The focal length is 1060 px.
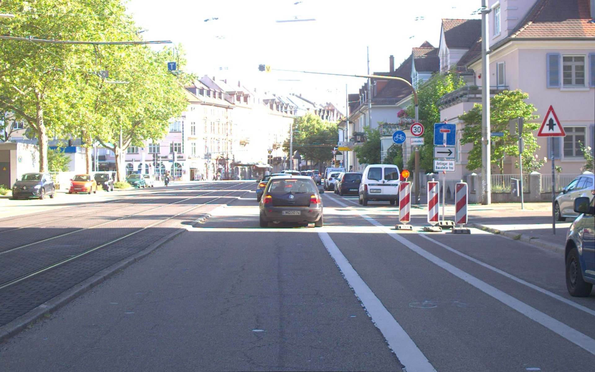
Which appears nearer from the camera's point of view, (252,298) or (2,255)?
(252,298)

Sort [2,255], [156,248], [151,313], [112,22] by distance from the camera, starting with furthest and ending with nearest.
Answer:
[112,22], [156,248], [2,255], [151,313]

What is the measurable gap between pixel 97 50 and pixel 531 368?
42.8 m

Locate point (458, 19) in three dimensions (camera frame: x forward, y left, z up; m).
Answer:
(70.02, -10.77, 10.69)

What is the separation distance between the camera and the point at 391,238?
79.6ft

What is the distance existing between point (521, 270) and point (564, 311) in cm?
505

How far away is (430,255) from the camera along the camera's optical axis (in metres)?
19.9

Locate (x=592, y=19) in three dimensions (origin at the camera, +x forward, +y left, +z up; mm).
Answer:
(46506, -13022, 7079)

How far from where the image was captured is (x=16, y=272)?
48.6ft

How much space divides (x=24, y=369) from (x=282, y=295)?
17.1 feet

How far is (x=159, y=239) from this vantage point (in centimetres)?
2200

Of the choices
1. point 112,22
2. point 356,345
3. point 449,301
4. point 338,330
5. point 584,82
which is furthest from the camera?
point 112,22

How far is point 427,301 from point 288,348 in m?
3.82

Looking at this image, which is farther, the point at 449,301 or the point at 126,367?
the point at 449,301

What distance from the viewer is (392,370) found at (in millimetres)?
8146

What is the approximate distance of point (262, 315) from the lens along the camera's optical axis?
1121cm

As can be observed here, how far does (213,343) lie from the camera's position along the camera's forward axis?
30.7ft

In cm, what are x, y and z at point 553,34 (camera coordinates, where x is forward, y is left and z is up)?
(4590, -1113, 634)

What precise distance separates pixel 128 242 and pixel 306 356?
12465 millimetres

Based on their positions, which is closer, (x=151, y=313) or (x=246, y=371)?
(x=246, y=371)

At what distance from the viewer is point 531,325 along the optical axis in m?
10.7

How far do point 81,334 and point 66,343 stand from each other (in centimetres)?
50

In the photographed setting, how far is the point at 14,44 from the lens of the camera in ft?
160
